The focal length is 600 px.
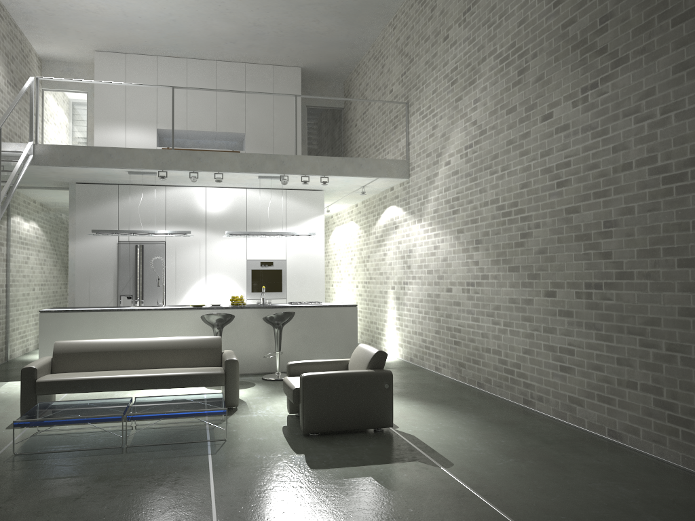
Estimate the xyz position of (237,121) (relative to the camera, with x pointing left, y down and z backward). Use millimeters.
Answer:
(2336, -2940, -12748)

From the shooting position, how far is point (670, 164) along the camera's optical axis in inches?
173

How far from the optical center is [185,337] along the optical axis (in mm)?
6926

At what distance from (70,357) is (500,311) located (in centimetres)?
478

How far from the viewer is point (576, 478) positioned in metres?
4.09

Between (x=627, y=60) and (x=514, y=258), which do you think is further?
(x=514, y=258)

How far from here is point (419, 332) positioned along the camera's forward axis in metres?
9.37

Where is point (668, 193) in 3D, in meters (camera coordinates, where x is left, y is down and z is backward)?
(-2.36, -0.49, -4.43)

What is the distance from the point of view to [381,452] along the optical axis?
4.75 metres

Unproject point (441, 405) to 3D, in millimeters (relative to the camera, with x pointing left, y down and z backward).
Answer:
(-1013, 1561, -6484)

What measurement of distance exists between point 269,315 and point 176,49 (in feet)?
21.2

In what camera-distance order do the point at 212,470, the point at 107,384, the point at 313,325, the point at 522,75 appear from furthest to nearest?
1. the point at 313,325
2. the point at 522,75
3. the point at 107,384
4. the point at 212,470

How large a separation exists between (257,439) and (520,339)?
3.00 meters

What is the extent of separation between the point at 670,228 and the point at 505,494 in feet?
7.43

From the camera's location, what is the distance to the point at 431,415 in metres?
6.00

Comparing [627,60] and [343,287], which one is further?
[343,287]

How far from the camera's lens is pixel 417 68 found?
31.0 feet

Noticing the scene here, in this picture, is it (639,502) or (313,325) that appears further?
(313,325)

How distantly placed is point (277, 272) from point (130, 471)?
6.54 m

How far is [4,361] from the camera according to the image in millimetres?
10142

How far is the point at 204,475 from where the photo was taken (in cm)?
420

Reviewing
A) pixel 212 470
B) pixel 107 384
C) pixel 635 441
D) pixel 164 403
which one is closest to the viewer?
pixel 212 470

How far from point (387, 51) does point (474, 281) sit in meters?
5.39
